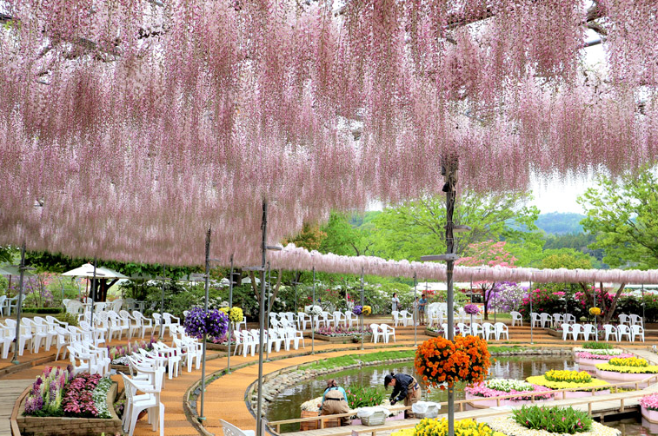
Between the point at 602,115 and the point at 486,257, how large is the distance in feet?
74.7

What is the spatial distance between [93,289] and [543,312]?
1957cm

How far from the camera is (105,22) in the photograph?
3.14 metres

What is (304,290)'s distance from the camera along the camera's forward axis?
2260 cm

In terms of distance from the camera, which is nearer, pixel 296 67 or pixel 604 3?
pixel 604 3

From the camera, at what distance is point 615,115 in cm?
466

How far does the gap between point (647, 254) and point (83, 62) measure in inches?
1117

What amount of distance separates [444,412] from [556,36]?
8.37 meters

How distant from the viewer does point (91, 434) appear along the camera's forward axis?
19.8 feet

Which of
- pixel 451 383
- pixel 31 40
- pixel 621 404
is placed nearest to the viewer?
pixel 31 40

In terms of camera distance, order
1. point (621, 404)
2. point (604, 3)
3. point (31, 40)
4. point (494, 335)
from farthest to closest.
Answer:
point (494, 335) > point (621, 404) > point (31, 40) > point (604, 3)

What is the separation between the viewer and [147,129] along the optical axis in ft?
15.8

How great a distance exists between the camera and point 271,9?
8.69 ft

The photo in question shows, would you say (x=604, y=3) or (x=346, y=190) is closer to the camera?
(x=604, y=3)

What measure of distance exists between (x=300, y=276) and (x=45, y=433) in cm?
1880

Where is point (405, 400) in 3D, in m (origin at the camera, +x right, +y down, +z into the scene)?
(1.36, 3.26, 9.56)

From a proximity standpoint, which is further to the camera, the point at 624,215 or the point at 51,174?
the point at 624,215

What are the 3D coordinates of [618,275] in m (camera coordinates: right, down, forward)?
(11.00, 2.20, 20.22)

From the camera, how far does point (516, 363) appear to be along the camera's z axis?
16.5 meters

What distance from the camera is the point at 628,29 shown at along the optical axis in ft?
8.10

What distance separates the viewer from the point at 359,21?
7.28 feet

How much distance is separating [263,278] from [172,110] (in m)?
2.93

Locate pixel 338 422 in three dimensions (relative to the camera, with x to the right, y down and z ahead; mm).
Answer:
(150, 3186, 8361)
